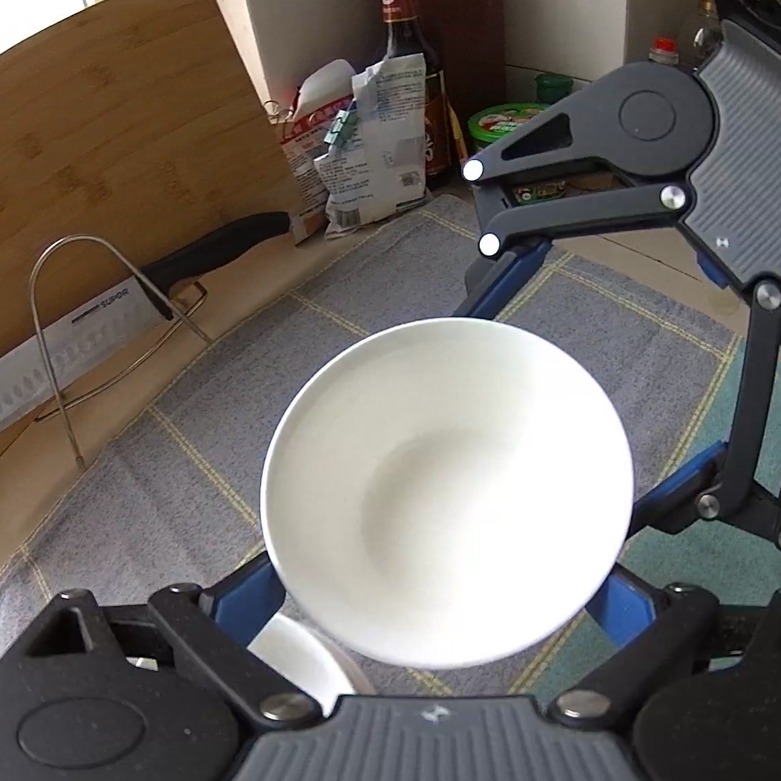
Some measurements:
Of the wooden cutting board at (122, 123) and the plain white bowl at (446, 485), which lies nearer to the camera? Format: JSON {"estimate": "plain white bowl"}
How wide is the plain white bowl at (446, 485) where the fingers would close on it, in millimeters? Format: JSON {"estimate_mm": 103}
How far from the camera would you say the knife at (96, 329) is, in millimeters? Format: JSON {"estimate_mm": 285}
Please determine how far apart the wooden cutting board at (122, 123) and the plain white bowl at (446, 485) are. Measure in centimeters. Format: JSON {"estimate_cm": 33.2}
